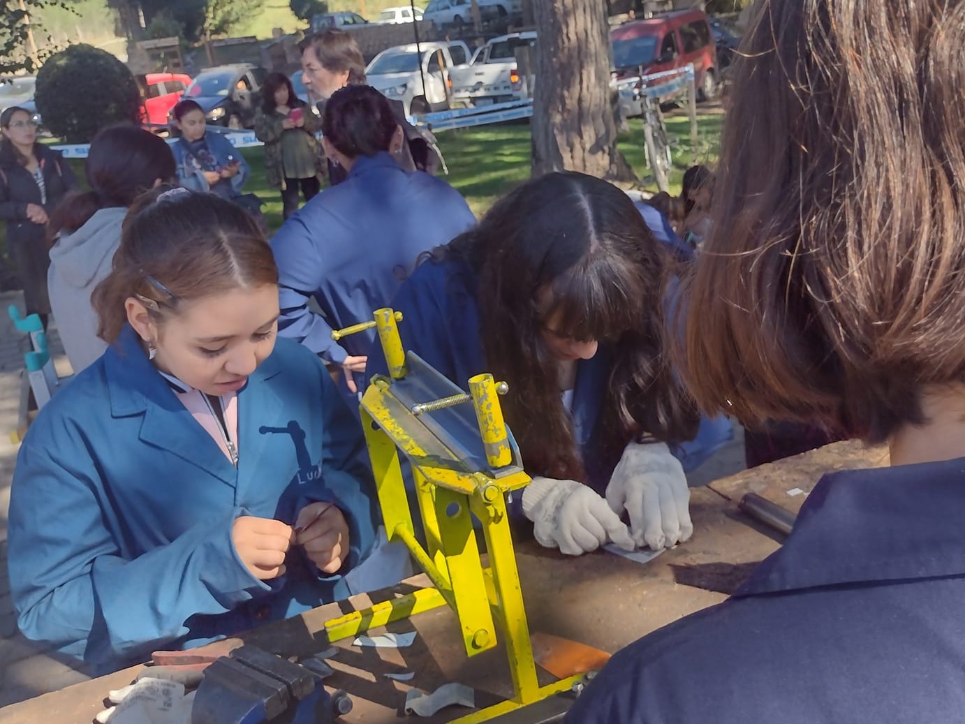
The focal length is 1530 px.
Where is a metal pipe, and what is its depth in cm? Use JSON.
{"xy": [491, 418], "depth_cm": 208.1}
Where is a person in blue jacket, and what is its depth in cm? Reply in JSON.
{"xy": [188, 455], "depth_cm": 265.7}
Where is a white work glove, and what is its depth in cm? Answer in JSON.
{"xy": [572, 517], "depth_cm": 265.9}
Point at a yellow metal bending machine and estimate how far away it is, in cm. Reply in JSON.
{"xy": [447, 510], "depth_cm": 221.8}
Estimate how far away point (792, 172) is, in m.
1.558
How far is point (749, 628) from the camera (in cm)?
149.2
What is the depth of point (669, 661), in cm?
150.1
